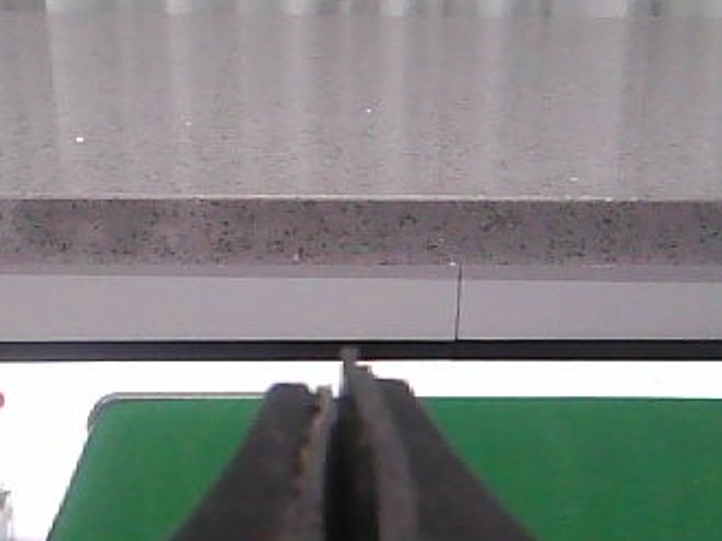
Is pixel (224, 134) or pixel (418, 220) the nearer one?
Pixel (418, 220).
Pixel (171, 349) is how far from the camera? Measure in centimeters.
About 60.4 cm.
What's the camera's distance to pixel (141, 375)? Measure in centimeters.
About 57.9 cm.
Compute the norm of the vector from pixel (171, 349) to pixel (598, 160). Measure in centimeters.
About 27.0 cm.
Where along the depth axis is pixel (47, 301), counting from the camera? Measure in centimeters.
About 58.7 cm.
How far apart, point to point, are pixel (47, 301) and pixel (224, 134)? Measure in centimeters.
About 15.6 cm.
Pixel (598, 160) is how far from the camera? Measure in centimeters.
About 63.1 cm.
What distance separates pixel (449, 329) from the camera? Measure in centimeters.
About 60.5 cm.
